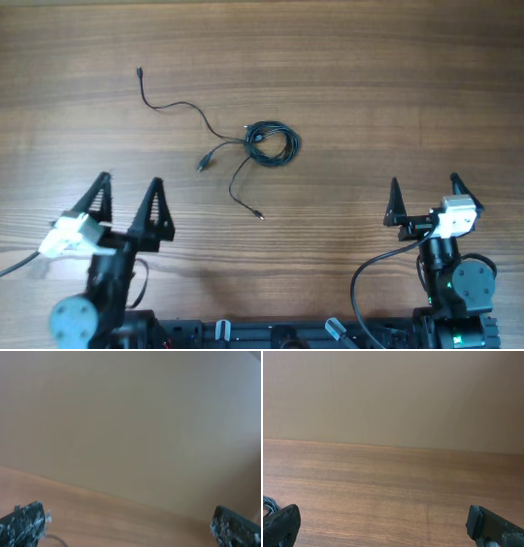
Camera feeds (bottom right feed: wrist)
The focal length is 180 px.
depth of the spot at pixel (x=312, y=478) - 432 mm
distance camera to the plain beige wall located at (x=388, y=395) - 565 mm
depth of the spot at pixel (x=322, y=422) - 610 mm
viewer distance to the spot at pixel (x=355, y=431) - 621 mm
